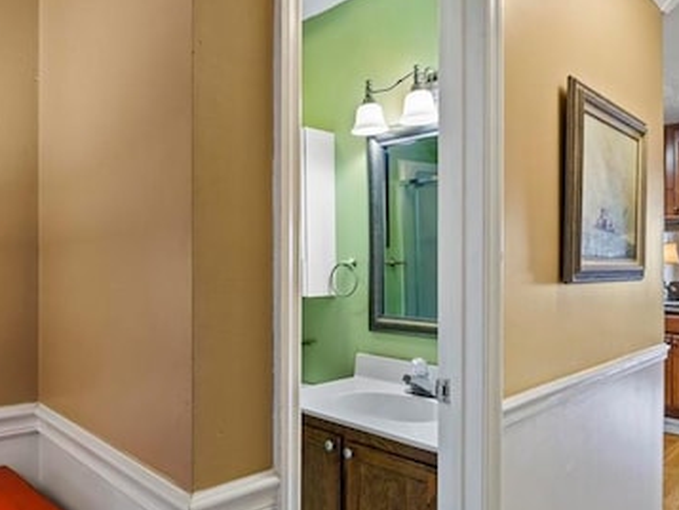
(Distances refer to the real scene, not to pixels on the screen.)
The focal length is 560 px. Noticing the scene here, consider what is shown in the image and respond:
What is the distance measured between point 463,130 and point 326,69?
55.2 inches

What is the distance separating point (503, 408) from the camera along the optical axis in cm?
148

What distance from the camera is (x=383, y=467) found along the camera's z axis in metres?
1.77

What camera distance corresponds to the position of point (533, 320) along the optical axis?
1672 millimetres

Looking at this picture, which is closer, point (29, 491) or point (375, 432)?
point (29, 491)

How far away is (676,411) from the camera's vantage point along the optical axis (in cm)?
492

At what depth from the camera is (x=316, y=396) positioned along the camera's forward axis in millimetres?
2188

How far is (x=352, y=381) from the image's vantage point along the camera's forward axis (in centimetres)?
244

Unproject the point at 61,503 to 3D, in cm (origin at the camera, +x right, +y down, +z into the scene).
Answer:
(-60, 54, 115)

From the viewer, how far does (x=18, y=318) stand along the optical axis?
4.13 ft

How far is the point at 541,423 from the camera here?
1.69 m

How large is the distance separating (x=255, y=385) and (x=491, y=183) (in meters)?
0.83

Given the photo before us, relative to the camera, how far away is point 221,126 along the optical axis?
85 cm

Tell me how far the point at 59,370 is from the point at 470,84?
3.91ft

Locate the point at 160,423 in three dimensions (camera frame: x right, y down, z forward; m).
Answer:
(-0.29, 0.27, 0.87)

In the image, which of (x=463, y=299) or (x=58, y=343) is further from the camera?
(x=463, y=299)

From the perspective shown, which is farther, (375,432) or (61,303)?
(375,432)

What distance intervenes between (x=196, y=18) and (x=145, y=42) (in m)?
0.15

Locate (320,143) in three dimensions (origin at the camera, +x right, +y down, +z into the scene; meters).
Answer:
(-0.10, -0.50, 2.55)

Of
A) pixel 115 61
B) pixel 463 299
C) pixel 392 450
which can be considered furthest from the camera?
pixel 392 450

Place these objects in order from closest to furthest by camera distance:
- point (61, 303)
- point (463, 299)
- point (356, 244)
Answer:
point (61, 303) < point (463, 299) < point (356, 244)

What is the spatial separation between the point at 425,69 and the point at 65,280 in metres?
1.68

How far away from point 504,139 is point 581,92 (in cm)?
52
